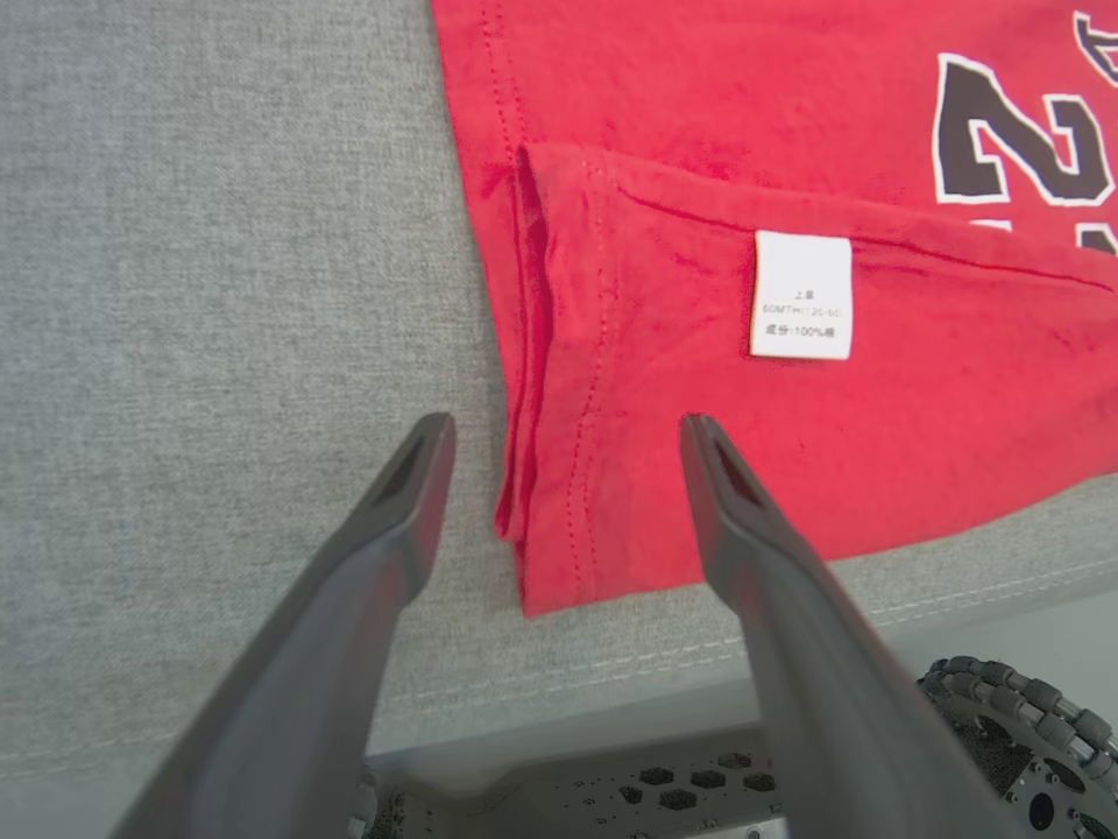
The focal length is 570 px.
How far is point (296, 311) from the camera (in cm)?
12.8
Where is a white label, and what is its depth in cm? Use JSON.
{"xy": [801, 298], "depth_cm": 14.7}
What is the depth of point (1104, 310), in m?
0.178
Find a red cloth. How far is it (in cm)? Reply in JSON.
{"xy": [677, 124], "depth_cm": 14.8}
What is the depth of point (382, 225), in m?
0.133
